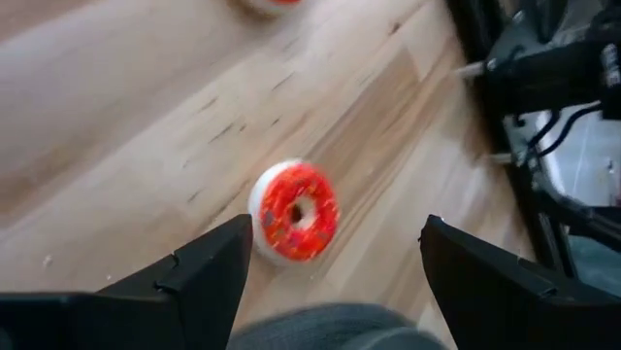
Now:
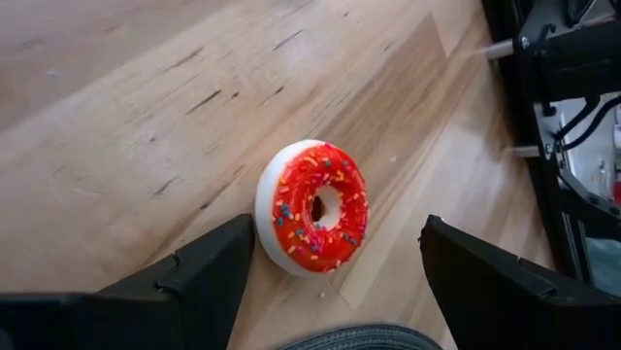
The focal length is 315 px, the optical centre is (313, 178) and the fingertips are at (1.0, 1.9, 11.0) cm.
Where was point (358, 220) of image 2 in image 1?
[329, 221]
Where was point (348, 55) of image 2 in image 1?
[331, 89]
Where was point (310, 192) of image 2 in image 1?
[288, 201]
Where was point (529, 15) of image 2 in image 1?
[498, 38]
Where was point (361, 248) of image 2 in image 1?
[341, 240]
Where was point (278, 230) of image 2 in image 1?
[265, 231]
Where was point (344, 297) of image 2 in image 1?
[330, 279]
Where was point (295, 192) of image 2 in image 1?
[276, 202]
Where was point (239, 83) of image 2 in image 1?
[246, 118]
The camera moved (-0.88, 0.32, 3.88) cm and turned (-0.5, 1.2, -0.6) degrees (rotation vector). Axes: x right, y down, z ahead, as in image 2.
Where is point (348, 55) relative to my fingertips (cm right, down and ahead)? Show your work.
Same point in image 1: (331, 89)
Lens distortion: small
Corrected for the turn = (331, 89) rotated by (0.5, -1.2, 0.6) degrees = (325, 86)
Shift in y = 86 - 55 = 31 px
Pixels from centre = 86 - 178 = -92 px
Depth = (focal length × move down - pixels from centre × move ahead) / shift = (315 × 0.32 - (-92) × 3.88) / 31 = (100.8 - (-356.96)) / 31 = 457.76 / 31 = 14.8 cm
Right of the camera = (x - centre x) × depth / focal length = (348 - 313) × 14.8 / 315 = 1.6 cm
Down from the camera = (y - centre y) × depth / focal length = (55 - 178) × 14.8 / 315 = -5.8 cm
From the fingertips = (right, down, depth) - fingertips = (1.6, -5.8, 14.8) - (1.0, 1.9, 11.0) = (0.6, -7.7, 3.8) cm
Would the fingertips close on that exact spot? no
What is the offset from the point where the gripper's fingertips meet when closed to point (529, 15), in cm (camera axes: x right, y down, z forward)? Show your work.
Same point in image 1: (498, 38)
Lens distortion: small
Corrected for the turn = (498, 38) rotated by (0.5, -1.2, 0.6) degrees = (491, 38)
Shift in x = 491 - 529 = -38 px
Pixels from centre = 491 - 313 = 178 px
Depth = (focal length × move right - pixels from centre × move ahead) / shift = (315 × (-0.88) - 178 × 3.88) / (-38) = (-277.2 - 690.64) / (-38) = -967.84 / (-38) = 25.5 cm
Right of the camera ≈ 17.8 cm
Down from the camera ≈ -13.4 cm
From the fingertips = (right, down, depth) - fingertips = (17.8, -13.4, 25.5) - (1.0, 1.9, 11.0) = (16.8, -15.3, 14.5) cm
Would the fingertips close on that exact spot? no
